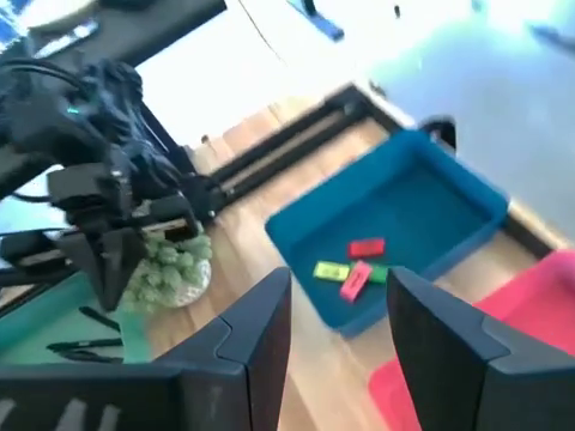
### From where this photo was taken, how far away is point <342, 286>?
0.51 meters.

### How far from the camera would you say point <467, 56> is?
1.97 meters.

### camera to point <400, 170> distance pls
0.58 meters.

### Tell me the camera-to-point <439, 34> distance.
2.14 meters.

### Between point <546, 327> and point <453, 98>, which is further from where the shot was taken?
Point <453, 98>.

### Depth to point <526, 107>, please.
1.67 meters.

